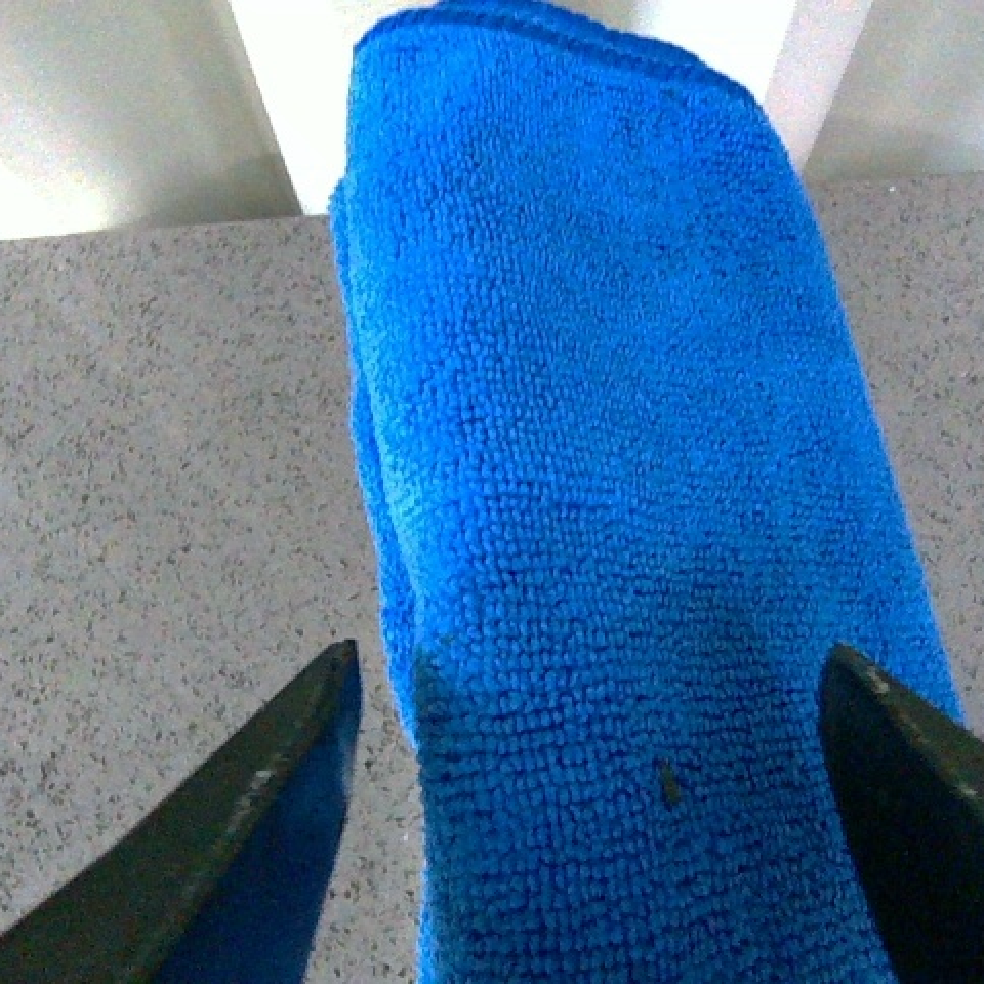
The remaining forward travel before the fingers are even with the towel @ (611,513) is 2.0 centimetres.
